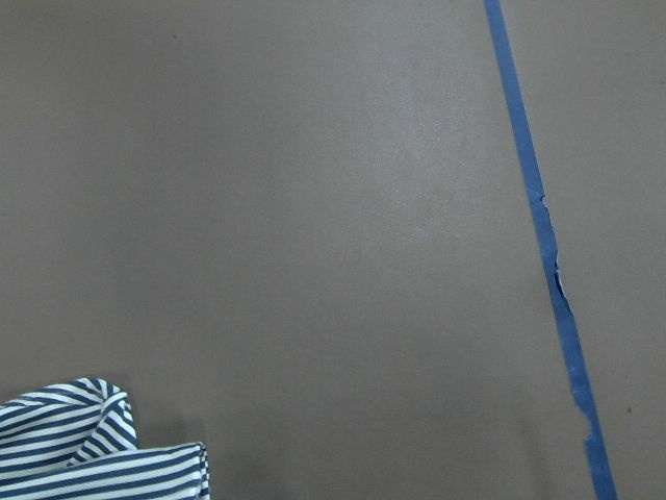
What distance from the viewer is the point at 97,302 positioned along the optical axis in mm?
279

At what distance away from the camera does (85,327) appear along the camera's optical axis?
0.275 metres

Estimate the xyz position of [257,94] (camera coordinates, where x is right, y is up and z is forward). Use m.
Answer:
(-0.050, 0.100, 0.313)

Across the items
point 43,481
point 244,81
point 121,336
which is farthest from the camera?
point 244,81

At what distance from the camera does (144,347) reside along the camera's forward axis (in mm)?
270

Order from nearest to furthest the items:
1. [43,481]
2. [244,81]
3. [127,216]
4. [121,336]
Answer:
[43,481]
[121,336]
[127,216]
[244,81]

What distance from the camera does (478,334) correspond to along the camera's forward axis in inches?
10.31

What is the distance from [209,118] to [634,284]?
0.887 ft

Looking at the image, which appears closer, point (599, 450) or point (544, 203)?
point (599, 450)

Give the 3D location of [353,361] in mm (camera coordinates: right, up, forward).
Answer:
(10, -62, 262)

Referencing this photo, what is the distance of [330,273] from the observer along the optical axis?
0.276 metres

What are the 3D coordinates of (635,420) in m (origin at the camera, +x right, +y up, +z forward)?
(0.154, -0.088, 0.245)

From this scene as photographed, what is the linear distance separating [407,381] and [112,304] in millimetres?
173

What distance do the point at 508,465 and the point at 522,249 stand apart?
4.52 inches

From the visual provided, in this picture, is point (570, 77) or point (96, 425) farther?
point (570, 77)

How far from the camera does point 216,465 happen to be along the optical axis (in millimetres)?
250

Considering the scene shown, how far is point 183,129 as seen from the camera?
309mm

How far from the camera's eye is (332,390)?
10.16 inches

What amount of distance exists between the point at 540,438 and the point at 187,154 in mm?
258

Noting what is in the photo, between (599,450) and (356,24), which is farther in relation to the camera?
(356,24)

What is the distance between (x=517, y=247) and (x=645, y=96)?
131 mm

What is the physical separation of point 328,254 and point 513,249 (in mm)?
106

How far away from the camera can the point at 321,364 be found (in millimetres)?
262
